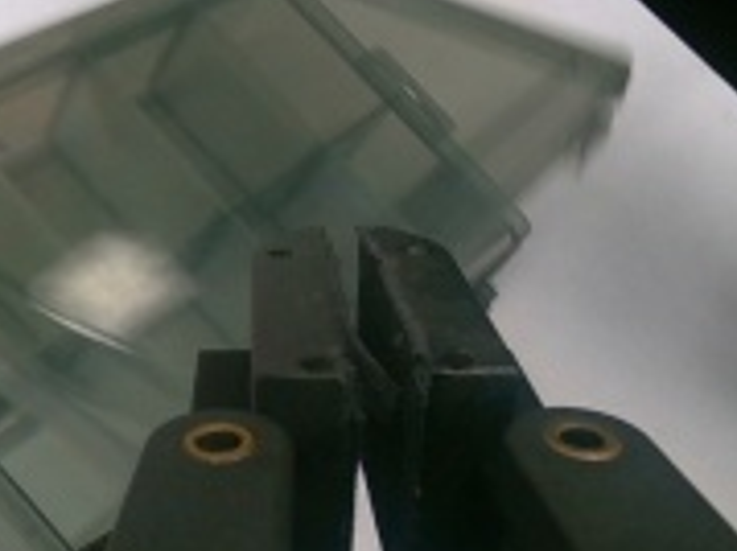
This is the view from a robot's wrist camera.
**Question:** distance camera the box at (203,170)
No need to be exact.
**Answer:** The camera is 299 millimetres from the box at (203,170).

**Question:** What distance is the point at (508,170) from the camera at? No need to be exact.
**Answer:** That's 395 millimetres.

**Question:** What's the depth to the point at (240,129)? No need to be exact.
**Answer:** Maybe 316 millimetres.

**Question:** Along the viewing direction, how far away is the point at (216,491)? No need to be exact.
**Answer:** Somewhere near 67 millimetres.

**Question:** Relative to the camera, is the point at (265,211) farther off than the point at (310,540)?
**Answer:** yep

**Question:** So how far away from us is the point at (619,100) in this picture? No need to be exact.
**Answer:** It's 469 millimetres away.

